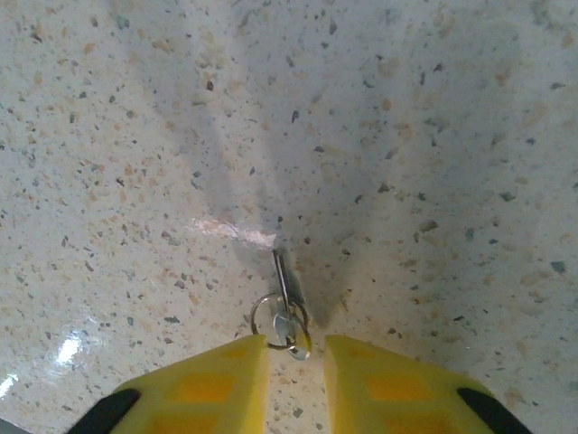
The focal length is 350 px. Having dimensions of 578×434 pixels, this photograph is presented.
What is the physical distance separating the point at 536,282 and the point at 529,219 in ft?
0.046

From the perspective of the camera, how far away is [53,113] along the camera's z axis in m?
0.101

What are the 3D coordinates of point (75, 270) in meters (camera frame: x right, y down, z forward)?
(-0.074, 0.017, 0.121)

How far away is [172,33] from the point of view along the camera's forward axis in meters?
0.082

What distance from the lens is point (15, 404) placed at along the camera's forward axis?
0.166 metres

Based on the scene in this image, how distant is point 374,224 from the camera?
0.080 m

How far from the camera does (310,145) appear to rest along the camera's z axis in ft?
0.260

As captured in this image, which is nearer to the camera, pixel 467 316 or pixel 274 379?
pixel 467 316

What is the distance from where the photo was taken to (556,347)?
75 mm

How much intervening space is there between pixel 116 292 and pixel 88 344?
3.2 centimetres

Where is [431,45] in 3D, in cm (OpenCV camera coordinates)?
(2.6, -3.3, 6.5)

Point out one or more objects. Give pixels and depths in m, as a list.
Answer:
- table [452,136]: 0.069 m

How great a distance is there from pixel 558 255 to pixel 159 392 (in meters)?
0.081

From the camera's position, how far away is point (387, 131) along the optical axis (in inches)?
2.86

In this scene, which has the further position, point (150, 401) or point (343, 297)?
point (343, 297)

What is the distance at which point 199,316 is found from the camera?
0.108m

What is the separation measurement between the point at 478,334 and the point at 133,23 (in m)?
0.109

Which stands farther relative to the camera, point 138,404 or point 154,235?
point 154,235
